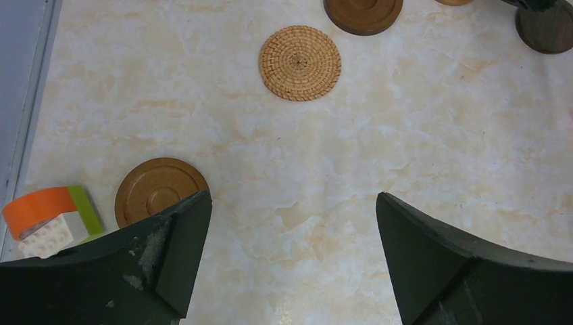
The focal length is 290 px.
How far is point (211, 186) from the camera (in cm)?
35.5
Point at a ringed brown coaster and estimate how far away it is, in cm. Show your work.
Position in the image: (299, 57)
Edge pixels: (259, 63), (340, 63)
Apparent span = 340 - 259 = 81 px
Physical span ≈ 10.7 cm
Distance from the camera = focal length · physical span / apparent span = 290 · 10.7 / 81 = 38.3 cm
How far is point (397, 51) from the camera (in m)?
0.40
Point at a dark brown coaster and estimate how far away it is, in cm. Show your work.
Position in the image: (363, 17)
Edge pixels: (330, 17), (396, 17)
Apparent span = 396 - 330 = 66 px
Physical span ≈ 9.1 cm
Distance from the camera = focal length · physical span / apparent span = 290 · 9.1 / 66 = 40.0 cm
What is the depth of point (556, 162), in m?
0.38
